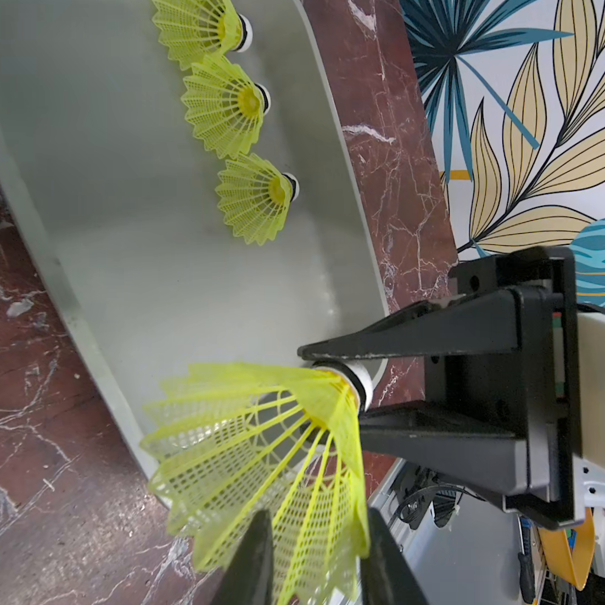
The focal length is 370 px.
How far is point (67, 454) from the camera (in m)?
0.220
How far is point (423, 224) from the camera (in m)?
0.581
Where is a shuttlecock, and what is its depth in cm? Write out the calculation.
Location: (227, 104)
Endpoints: (200, 139), (244, 71)
Size in pixels = √((244 − 200)² + (139 − 71)²) = 81 px
Real size ≈ 6.2 cm
Distance = focal length × real size ÷ size in pixels = 370 × 6.2 ÷ 81 = 28.3 cm
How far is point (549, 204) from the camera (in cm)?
60.3
